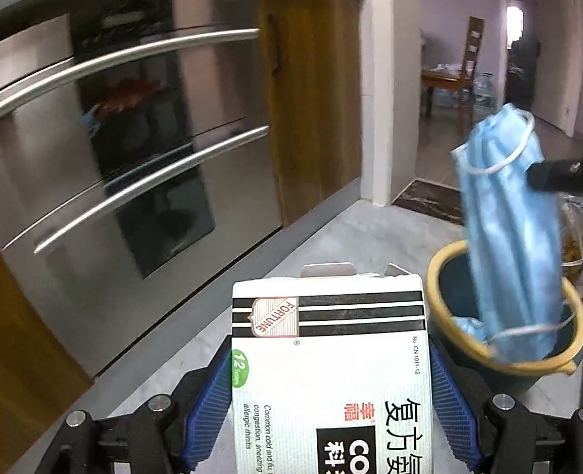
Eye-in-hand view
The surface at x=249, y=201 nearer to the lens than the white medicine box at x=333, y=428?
No.
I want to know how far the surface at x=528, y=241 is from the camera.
14 cm.
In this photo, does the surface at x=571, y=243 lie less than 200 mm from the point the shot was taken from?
No.
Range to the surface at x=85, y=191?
41 cm.
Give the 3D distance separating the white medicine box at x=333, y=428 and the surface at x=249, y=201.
66 cm.
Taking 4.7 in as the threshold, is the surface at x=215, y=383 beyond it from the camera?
No.
